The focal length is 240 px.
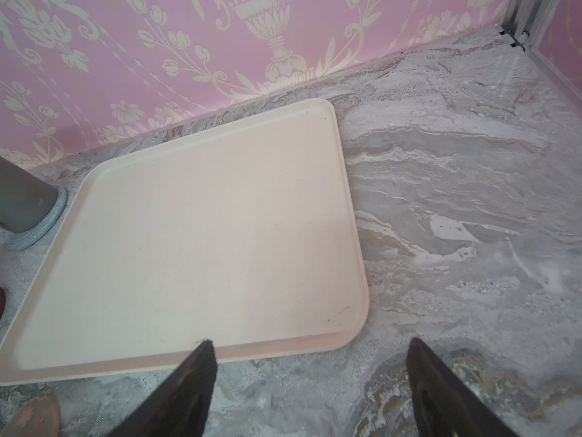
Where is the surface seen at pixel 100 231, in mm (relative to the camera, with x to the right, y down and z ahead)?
(-243, 16, 337)

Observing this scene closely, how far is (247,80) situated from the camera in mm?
383

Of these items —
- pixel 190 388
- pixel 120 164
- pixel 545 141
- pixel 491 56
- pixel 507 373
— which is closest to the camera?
pixel 190 388

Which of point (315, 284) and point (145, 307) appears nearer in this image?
point (315, 284)

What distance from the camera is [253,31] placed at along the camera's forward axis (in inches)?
12.97

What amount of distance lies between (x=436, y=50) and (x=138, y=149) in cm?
45.8

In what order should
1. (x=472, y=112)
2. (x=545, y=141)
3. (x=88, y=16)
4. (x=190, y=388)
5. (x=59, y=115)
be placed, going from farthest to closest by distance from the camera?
(x=59, y=115)
(x=88, y=16)
(x=472, y=112)
(x=545, y=141)
(x=190, y=388)

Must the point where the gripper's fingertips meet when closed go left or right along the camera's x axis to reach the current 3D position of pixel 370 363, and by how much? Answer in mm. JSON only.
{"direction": "right", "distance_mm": 51}

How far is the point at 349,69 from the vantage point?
13.51 inches

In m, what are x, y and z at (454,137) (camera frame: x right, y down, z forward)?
(0.165, -0.077, 0.235)

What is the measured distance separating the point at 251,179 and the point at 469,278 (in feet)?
0.759

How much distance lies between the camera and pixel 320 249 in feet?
0.734

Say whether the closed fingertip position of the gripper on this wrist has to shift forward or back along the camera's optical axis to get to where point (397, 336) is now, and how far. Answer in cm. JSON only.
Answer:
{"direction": "forward", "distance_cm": 8.0}

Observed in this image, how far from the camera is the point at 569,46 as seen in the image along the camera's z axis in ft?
0.856

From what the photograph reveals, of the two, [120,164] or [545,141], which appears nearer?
[545,141]

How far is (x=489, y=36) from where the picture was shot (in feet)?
0.921

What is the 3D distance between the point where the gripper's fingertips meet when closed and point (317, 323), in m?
0.106

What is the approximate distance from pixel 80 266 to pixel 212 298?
0.200 meters

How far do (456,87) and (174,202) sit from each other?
14.12 inches

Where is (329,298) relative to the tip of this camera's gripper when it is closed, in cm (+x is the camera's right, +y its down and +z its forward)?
(2.6, 1.3, 10.6)

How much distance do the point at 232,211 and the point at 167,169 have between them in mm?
143

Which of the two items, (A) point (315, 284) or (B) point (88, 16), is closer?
(A) point (315, 284)

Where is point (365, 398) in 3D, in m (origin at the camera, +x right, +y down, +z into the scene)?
(0.052, 0.114, 0.166)

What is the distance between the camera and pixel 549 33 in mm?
282

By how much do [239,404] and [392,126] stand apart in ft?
0.930

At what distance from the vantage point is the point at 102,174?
1.308 feet

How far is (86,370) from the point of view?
9.47 inches
